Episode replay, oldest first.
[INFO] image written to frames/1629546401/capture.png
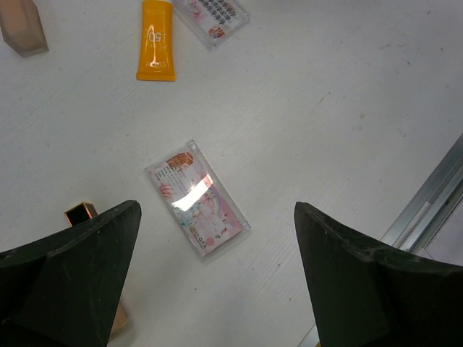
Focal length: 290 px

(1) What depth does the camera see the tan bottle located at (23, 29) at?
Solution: about 0.308 meters
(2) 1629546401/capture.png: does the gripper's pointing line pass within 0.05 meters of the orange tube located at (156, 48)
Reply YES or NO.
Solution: NO
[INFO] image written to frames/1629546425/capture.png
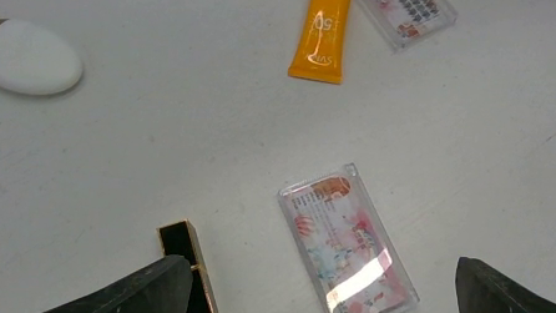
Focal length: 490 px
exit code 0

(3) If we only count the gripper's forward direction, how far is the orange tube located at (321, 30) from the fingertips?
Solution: about 0.300 meters
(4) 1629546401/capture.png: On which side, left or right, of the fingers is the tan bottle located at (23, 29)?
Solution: left
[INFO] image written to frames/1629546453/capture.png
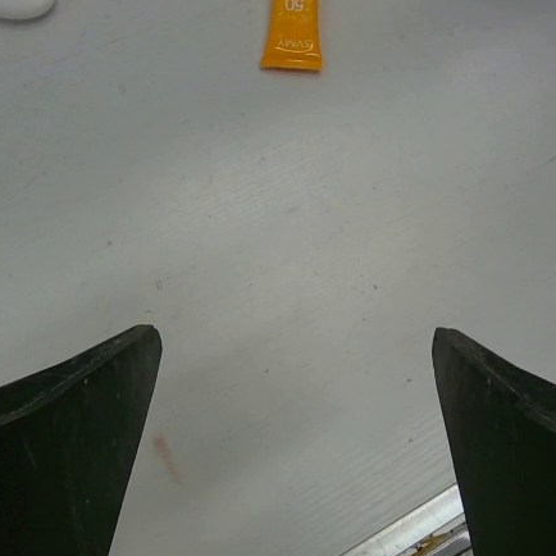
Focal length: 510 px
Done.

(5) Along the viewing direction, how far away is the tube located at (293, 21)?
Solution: about 0.373 meters
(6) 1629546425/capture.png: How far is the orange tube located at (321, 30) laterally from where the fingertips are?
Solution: 0.012 meters to the left
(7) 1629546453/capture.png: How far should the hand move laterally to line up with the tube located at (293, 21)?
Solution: 0.010 meters to the left
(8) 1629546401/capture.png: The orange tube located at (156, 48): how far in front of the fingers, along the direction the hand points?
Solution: about 0.240 meters
